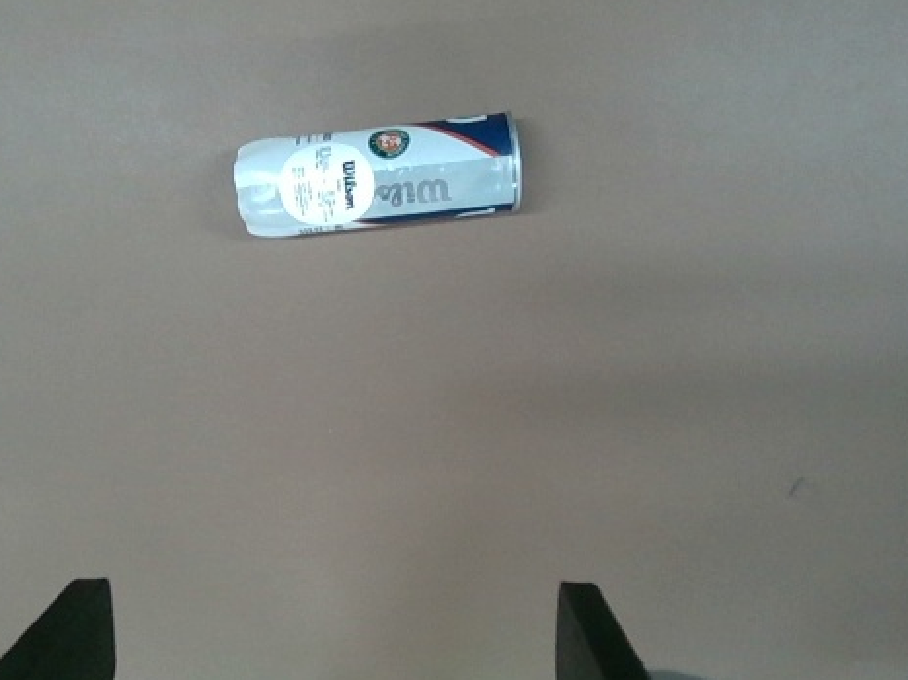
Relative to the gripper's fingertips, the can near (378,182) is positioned 0.7 cm to the right, 14.4 cm up and 40.3 cm forward.
